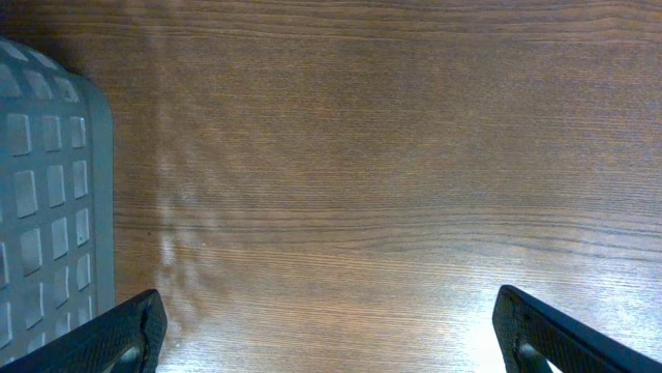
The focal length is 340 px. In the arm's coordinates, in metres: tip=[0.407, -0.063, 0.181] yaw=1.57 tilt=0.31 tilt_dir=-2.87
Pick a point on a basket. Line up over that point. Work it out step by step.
Basket: pixel (47, 207)
Going straight down, the gripper lands at: (350, 191)
Offset right in the image: about -0.201 m
Offset up in the image: about -0.002 m
Image right, in the arm's axes = (cos(yaw), sin(yaw)) = (cos(1.57), sin(1.57)) = (0.001, 1.000)
Image up, in the arm's axes = (-sin(yaw), cos(yaw)) = (-1.000, 0.001)
Move = offset right * image right + offset up * image up = -0.201 * (0.001, 1.000) + (-0.002) * (-1.000, 0.001) = (0.002, -0.201) m
New position = tip + move = (0.407, -0.063) + (0.002, -0.201) = (0.409, -0.264) m
Distance to move = sqrt(0.002^2 + (-0.201)^2) = 0.201 m
Lined up to begin with (within 0.02 m)? 0.201 >= 0.02, so no
